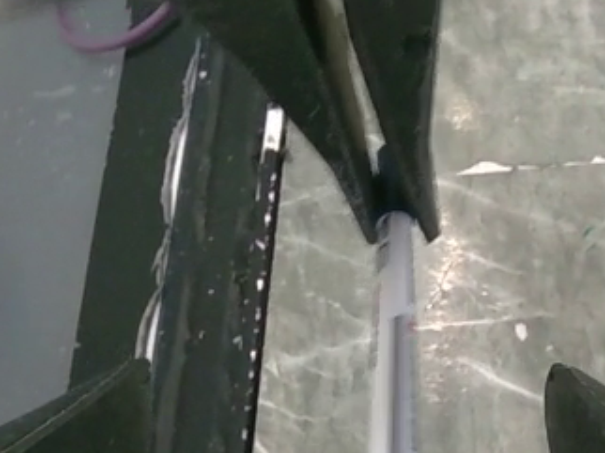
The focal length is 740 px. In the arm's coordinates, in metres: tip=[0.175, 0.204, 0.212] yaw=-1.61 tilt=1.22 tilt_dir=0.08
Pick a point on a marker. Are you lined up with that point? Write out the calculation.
Marker: pixel (397, 393)
Where the gripper would land if lowered straight down: (360, 395)
Offset right in the image ≈ 0.009 m
Offset up in the image ≈ -0.001 m
Image right, in the arm's axes = (cos(yaw), sin(yaw)) = (cos(-1.61), sin(-1.61)) = (-0.039, -0.999)
Image up, in the arm's axes = (-sin(yaw), cos(yaw)) = (0.999, -0.039)
Move = offset right × image right + offset up × image up = 0.009 × (-0.039, -0.999) + (-0.001) × (0.999, -0.039) = (-0.001, -0.009) m
New position = tip + move = (0.175, 0.204) + (-0.001, -0.009) = (0.174, 0.195) m
Distance to move = √((-0.001)² + (-0.009)²) = 0.009 m
Lined up (within 0.02 m)? 0.009 < 0.02, so yes
